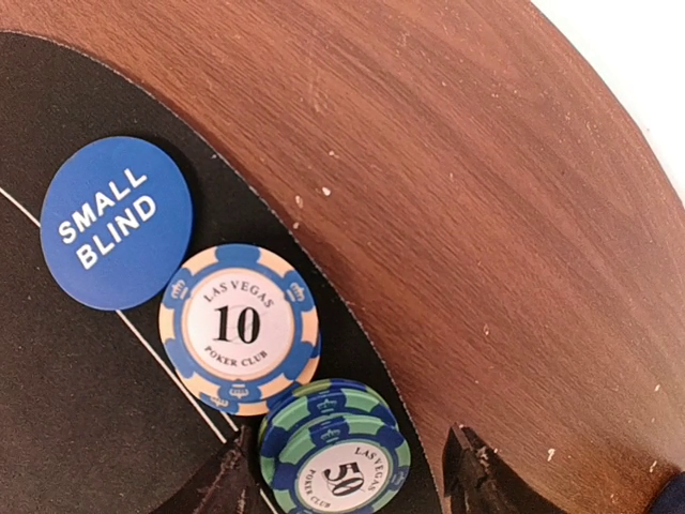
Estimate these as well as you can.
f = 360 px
[request] Which one is more distant from the lens: the point at (576, 479) or the point at (318, 227)?
[reply] the point at (576, 479)
[request] For this image, determine the depth of the point at (208, 308).
[reply] 84 mm
[request] Is the point at (52, 327) in excess of 200 mm from the lens? (yes/no)
[reply] no
[request] The point at (348, 433) or the point at (303, 15), farther from camera?
[reply] the point at (303, 15)
[request] The point at (524, 372) closer than 150 mm to the lens? (yes/no)
[reply] yes
